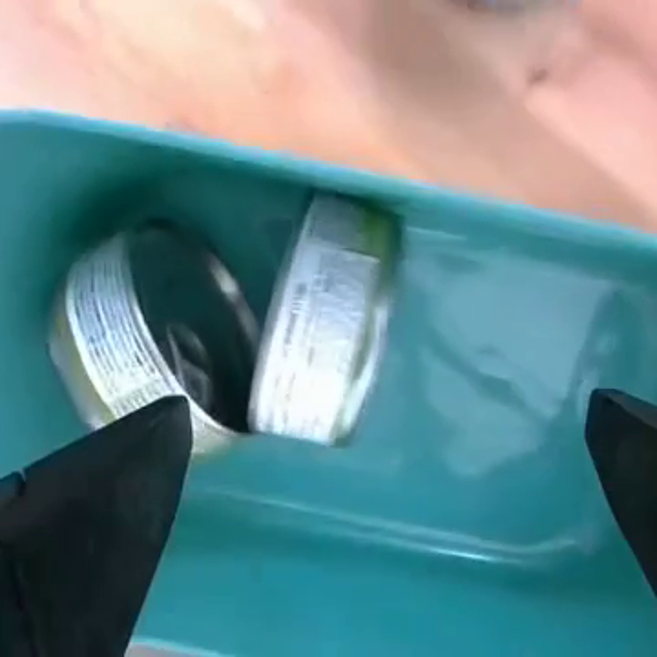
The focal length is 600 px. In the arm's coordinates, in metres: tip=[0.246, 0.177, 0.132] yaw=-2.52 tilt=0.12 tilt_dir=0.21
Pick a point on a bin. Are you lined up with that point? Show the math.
Bin: pixel (420, 541)
Where the gripper would land: (408, 267)
Offset right in the picture: about 0.010 m
Offset up in the picture: about -0.130 m
Picture right, in the arm's axes = (cos(yaw), sin(yaw)) = (cos(-2.52), sin(-2.52)) = (-0.813, -0.582)
Picture up, in the arm's axes = (-sin(yaw), cos(yaw)) = (0.582, -0.813)
Move = offset right * picture right + offset up * picture up = 0.010 * (-0.813, -0.582) + (-0.130) * (0.582, -0.813) = (-0.084, 0.100) m
Target = tip + move = (0.246, 0.177) + (-0.084, 0.100) = (0.162, 0.277) m
Length of the move = sqrt((-0.084)^2 + 0.100^2) = 0.131 m
Lined up (within 0.02 m)? 0.131 >= 0.02, so no
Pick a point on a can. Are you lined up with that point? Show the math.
Can: pixel (320, 354)
Where the gripper would land: (408, 267)
Offset right in the picture: about -0.025 m
Offset up in the picture: about -0.011 m
Picture right, in the arm's axes = (cos(yaw), sin(yaw)) = (cos(-2.52), sin(-2.52)) = (-0.813, -0.582)
Picture up, in the arm's axes = (-sin(yaw), cos(yaw)) = (0.582, -0.813)
Move = offset right * picture right + offset up * picture up = -0.025 * (-0.813, -0.582) + (-0.011) * (0.582, -0.813) = (0.014, 0.023) m
Target = tip + move = (0.246, 0.177) + (0.014, 0.023) = (0.260, 0.200) m
Length of the move = sqrt(0.014^2 + 0.023^2) = 0.027 m
Lined up (within 0.02 m)? 0.027 >= 0.02, so no
